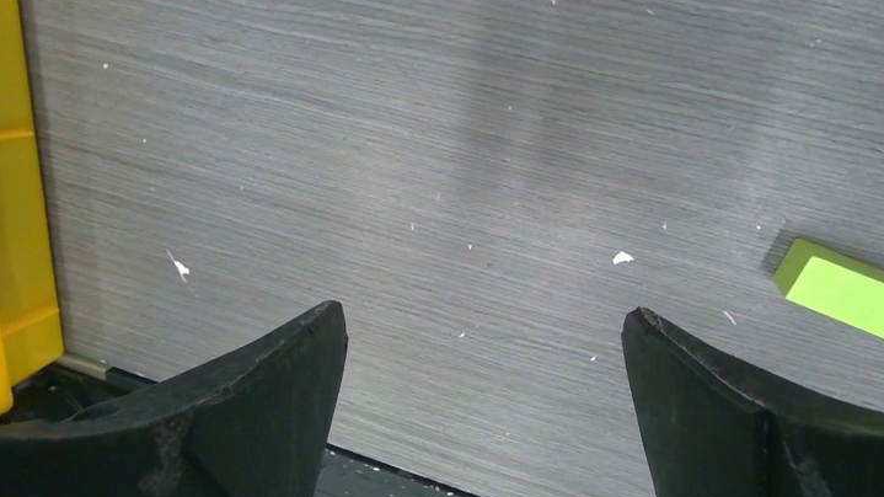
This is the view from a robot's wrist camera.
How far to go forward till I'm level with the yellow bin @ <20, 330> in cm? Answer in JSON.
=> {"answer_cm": 10.3}
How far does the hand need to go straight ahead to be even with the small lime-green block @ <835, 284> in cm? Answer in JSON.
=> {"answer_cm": 6.0}
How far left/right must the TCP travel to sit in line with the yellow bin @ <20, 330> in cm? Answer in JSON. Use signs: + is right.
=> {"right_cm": -30.8}
